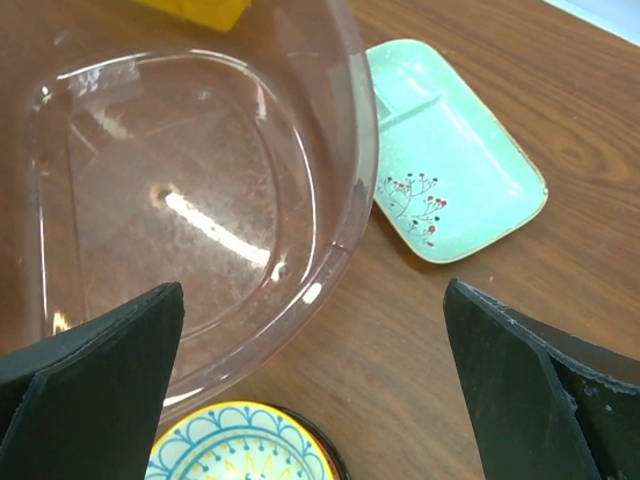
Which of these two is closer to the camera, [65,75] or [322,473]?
[322,473]

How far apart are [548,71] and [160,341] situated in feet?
1.538

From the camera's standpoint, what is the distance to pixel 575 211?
39.9 cm

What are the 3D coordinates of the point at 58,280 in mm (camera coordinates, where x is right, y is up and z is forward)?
(-229, -35, 396)

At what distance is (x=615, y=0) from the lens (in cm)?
47.3

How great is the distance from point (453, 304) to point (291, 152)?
1.030 ft

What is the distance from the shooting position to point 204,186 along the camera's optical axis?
42.1 centimetres

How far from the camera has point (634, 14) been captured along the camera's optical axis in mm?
469

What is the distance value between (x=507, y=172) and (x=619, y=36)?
222 millimetres

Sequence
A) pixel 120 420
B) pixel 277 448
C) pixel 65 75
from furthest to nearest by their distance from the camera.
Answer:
pixel 65 75
pixel 277 448
pixel 120 420

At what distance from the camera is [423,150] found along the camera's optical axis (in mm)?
417

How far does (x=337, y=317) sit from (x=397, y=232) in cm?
9.0

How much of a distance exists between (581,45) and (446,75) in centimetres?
15.9

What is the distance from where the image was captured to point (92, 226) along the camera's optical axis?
1.351 ft

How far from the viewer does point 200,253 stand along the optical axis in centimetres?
39.8

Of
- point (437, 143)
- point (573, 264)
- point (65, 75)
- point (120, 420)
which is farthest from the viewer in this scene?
point (65, 75)

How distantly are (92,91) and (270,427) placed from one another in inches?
15.22

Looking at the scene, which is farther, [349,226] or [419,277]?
[419,277]

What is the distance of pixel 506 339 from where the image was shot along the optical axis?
0.333 ft

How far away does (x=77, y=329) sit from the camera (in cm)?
10.1

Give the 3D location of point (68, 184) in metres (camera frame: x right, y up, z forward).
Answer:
(-0.239, 0.052, 0.429)

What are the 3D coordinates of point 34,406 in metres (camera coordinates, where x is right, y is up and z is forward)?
(-0.045, -0.026, 0.071)

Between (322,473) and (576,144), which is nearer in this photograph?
(322,473)
